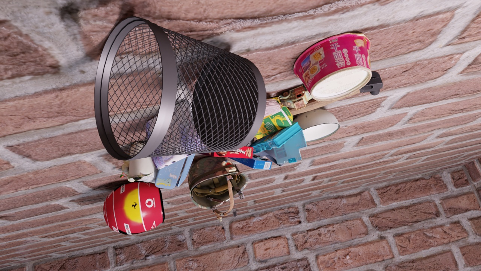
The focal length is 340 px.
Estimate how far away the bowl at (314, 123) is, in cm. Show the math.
Edges: (303, 132), (337, 119)
True size: about 11.3 cm
Apparent size = sqrt((337 - 303)^2 + (132 - 119)^2) = 36 px
Distance from the camera = focal length * true size / apparent size = 340 * 11.3 / 36 = 106.7 cm
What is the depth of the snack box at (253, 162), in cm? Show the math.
Edges: (229, 158), (271, 160)
True size: about 14.5 cm
Apparent size = sqrt((271 - 229)^2 + (160 - 158)^2) = 42 px
Distance from the camera = focal length * true size / apparent size = 340 * 14.5 / 42 = 117.4 cm
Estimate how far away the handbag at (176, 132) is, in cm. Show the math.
Edges: (152, 158), (200, 137)
True size: about 13.0 cm
Apparent size = sqrt((200 - 152)^2 + (158 - 137)^2) = 52 px
Distance from the camera = focal length * true size / apparent size = 340 * 13.0 / 52 = 85.0 cm
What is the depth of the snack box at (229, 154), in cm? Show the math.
Edges: (201, 154), (253, 153)
True size: about 16.3 cm
Apparent size = sqrt((253 - 201)^2 + (154 - 153)^2) = 52 px
Distance from the camera = focal length * true size / apparent size = 340 * 16.3 / 52 = 106.6 cm
